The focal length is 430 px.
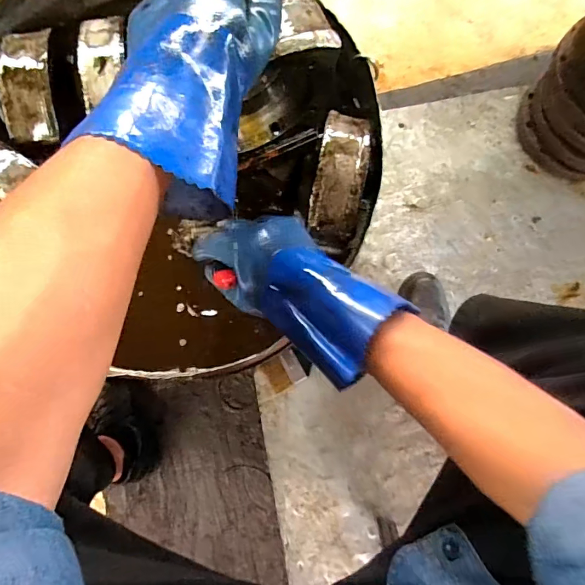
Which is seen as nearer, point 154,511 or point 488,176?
point 154,511

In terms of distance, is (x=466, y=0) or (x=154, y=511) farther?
(x=466, y=0)

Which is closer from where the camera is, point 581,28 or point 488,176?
point 581,28

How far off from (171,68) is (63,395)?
20.2cm

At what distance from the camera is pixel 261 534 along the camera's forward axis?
81.7 centimetres

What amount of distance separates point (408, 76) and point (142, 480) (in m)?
1.087

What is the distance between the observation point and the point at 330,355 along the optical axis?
34.5 cm

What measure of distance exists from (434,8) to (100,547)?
1.340 m

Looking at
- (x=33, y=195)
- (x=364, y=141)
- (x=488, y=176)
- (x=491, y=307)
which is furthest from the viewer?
(x=488, y=176)

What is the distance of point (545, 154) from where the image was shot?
950mm

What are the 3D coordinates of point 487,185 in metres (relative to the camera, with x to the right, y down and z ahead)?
(0.442, -0.242, 0.962)

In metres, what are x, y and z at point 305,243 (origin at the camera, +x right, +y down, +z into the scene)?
(0.012, -0.045, 0.392)

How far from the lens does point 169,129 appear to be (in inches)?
9.83

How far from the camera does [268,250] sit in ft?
1.239

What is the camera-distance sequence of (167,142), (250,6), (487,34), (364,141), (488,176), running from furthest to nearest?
(487,34) > (488,176) > (364,141) > (250,6) > (167,142)

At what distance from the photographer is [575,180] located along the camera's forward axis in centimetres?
97.0

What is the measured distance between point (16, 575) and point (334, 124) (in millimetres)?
518

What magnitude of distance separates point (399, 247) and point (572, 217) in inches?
16.26

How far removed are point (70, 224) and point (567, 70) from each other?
96.7 centimetres

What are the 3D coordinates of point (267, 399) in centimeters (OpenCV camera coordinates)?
(-5.0, 21.1, 84.2)

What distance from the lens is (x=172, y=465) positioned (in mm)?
844

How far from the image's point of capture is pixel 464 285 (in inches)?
36.05

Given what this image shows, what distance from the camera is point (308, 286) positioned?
0.361 meters
